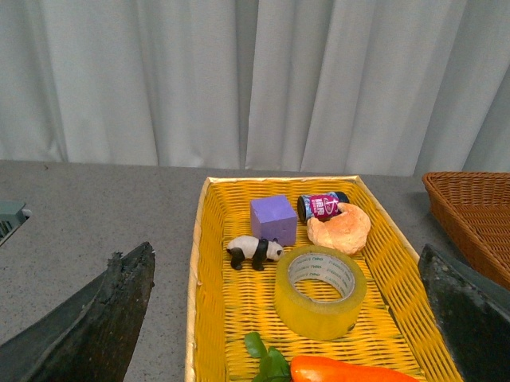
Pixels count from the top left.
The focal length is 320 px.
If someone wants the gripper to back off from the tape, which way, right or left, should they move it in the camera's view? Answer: left
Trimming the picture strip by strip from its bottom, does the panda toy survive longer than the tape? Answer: yes
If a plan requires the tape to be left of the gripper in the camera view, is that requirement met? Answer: no
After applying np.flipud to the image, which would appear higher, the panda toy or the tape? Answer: the tape
